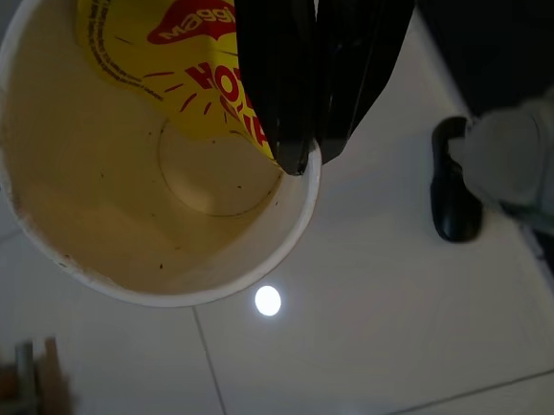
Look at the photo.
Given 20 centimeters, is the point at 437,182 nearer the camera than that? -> no
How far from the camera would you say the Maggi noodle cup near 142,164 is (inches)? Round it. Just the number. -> 6
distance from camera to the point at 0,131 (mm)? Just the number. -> 88
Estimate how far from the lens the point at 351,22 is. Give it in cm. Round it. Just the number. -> 6
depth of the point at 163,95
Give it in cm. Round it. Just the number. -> 14
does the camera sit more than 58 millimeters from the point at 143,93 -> yes
